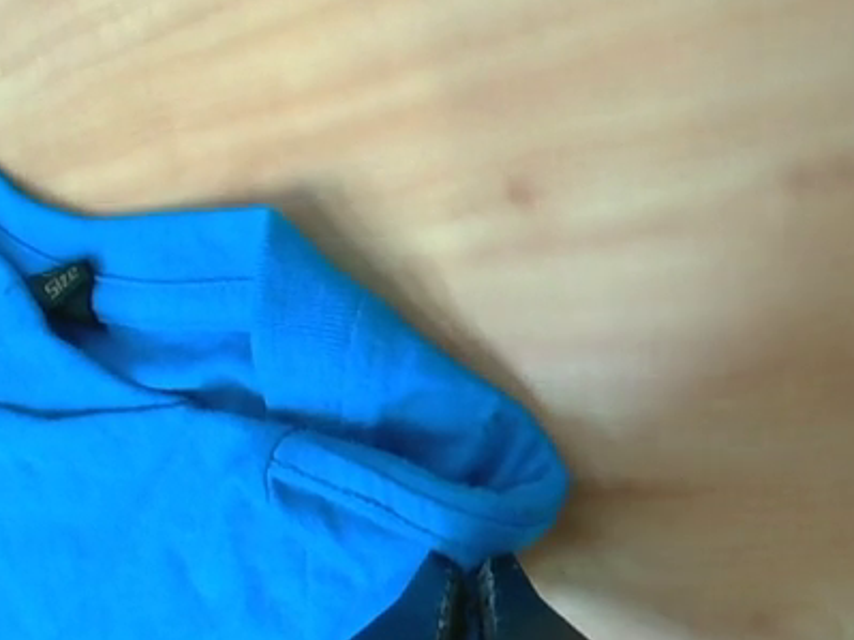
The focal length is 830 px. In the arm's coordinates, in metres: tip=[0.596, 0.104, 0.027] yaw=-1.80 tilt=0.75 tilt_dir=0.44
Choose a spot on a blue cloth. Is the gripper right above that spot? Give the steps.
Blue cloth: pixel (172, 497)
Where the gripper would land: (486, 542)
Offset right in the picture ≈ -0.069 m
Offset up in the picture ≈ -0.001 m
Picture right, in the arm's axes = (cos(yaw), sin(yaw)) = (cos(-1.80), sin(-1.80)) = (-0.227, -0.974)
Picture up, in the arm's axes = (-sin(yaw), cos(yaw)) = (0.974, -0.227)
Move = offset right * picture right + offset up * picture up = -0.069 * (-0.227, -0.974) + (-0.001) * (0.974, -0.227) = (0.015, 0.067) m
Goal = tip + move = (0.596, 0.104) + (0.015, 0.067) = (0.611, 0.171) m
Length of the move = sqrt(0.015^2 + 0.067^2) = 0.069 m
Lined up (within 0.02 m)? 0.069 >= 0.02, so no
